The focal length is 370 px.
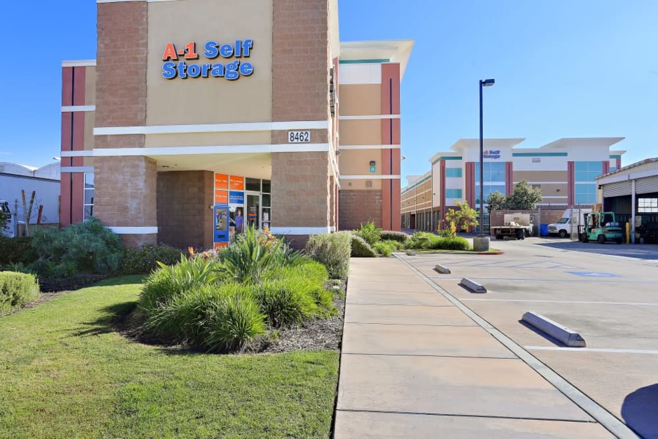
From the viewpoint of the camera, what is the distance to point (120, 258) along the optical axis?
443 inches

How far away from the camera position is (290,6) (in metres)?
12.7

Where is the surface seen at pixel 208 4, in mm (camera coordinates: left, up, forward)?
(4277, 7640, 13008)

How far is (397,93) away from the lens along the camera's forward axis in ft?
93.1

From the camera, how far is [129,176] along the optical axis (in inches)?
514

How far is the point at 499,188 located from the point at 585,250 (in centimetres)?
4285

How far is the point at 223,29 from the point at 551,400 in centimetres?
1404

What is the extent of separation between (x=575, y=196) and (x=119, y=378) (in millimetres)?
75957

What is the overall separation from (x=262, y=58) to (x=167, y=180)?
796cm

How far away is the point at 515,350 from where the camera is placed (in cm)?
485

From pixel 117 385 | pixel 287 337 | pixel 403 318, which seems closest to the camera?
pixel 117 385

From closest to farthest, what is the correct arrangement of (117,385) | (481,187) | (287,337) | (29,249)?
(117,385) → (287,337) → (29,249) → (481,187)

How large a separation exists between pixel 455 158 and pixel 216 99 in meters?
60.7

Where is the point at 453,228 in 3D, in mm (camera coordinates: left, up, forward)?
(-7747, -534, 22812)

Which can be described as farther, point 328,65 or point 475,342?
point 328,65

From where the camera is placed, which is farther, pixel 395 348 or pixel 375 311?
pixel 375 311

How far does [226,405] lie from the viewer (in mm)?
3275

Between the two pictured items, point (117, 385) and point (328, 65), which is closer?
point (117, 385)

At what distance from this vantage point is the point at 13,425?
3.04 m

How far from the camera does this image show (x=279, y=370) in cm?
405

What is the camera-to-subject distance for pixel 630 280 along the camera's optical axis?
436 inches

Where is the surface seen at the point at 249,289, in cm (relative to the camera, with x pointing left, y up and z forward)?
(130, -115, 600)

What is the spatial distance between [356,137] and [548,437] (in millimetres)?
26998
